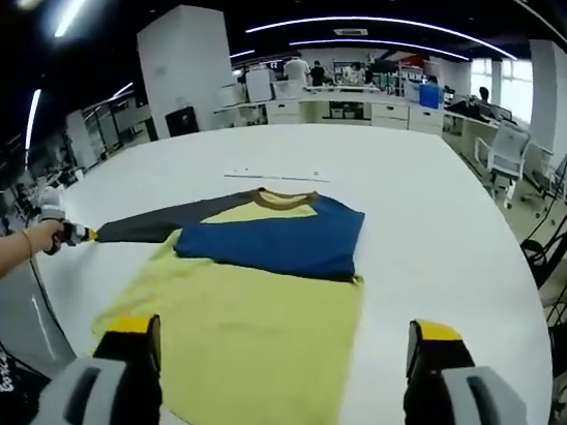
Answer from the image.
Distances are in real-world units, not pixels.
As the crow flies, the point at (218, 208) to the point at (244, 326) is 27.8 centimeters.
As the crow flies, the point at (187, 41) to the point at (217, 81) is 81.2 centimeters.
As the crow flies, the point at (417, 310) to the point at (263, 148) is 70.3 centimeters.
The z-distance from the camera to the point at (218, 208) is 45.0 centimeters.
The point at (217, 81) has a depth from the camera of 271.9 centimeters.
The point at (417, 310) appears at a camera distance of 21.1 centimeters.
